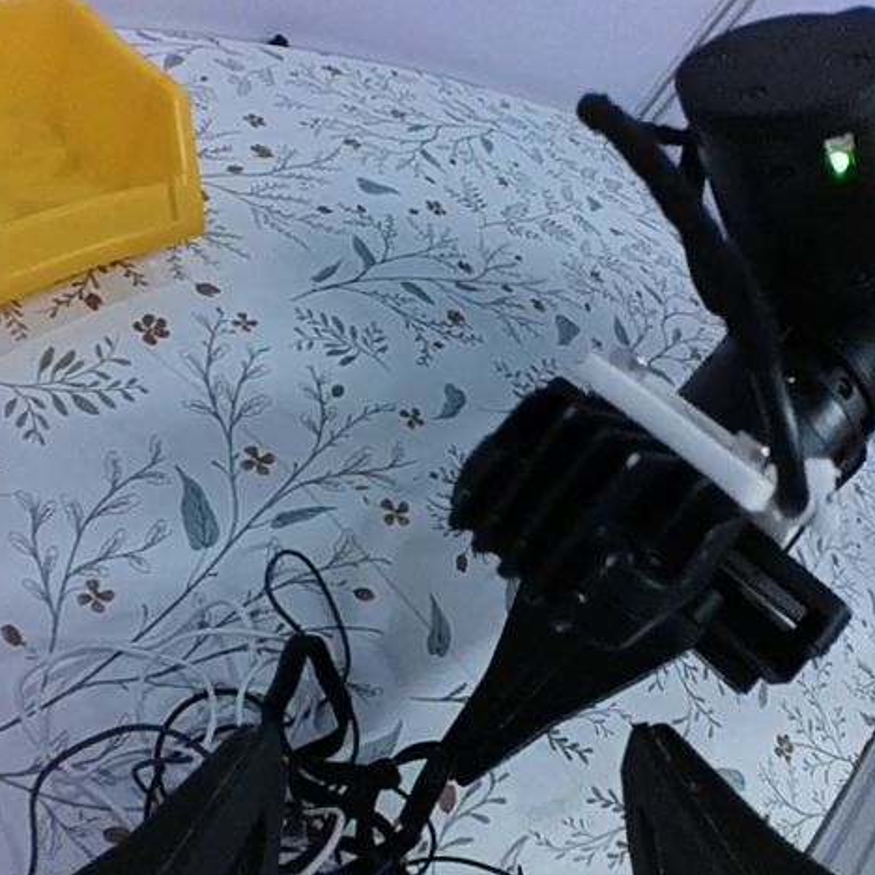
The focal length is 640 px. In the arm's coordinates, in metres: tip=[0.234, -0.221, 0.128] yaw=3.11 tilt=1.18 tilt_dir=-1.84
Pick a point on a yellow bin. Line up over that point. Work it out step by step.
Yellow bin: pixel (57, 139)
Spot straight below the gripper: (268, 802)
Error right in the picture ≈ -0.188 m
Error up in the picture ≈ 0.291 m
Picture right, in the arm's axes = (cos(yaw), sin(yaw)) = (cos(3.11), sin(3.11)) = (-1.000, 0.032)
Picture up, in the arm's axes = (-sin(yaw), cos(yaw)) = (-0.032, -1.000)
Move = error right × picture right + error up × picture up = -0.188 × (-1.000, 0.032) + 0.291 × (-0.032, -1.000) = (0.179, -0.297) m
Goal = tip + move = (0.234, -0.221) + (0.179, -0.297) = (0.413, -0.518) m
Length of the move = √(0.179² + (-0.297)²) = 0.347 m
Lined up already (within 0.02 m)? 0.347 ≥ 0.02, so no
